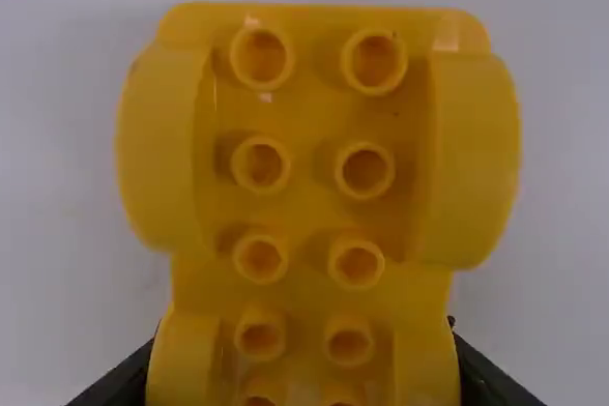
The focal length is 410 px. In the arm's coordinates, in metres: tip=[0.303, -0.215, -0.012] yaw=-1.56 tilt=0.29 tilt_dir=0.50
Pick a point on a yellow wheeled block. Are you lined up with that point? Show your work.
Yellow wheeled block: at (318, 140)
Going straight down, the gripper lands at: (303, 352)
Gap right in the picture: about 0.006 m
Gap up in the picture: about 0.050 m
Picture right, in the arm's axes = (cos(yaw), sin(yaw)) = (cos(-1.56), sin(-1.56)) = (0.011, -1.000)
Picture up, in the arm's axes = (-sin(yaw), cos(yaw)) = (1.000, 0.011)
Move = gap right * picture right + gap up * picture up = 0.006 * (0.011, -1.000) + 0.050 * (1.000, 0.011) = (0.050, -0.005) m
Target = tip + move = (0.303, -0.215) + (0.050, -0.005) = (0.353, -0.220) m
Distance to move = sqrt(0.050^2 + (-0.005)^2) = 0.050 m
Lined up (within 0.02 m)? 0.050 >= 0.02, so no
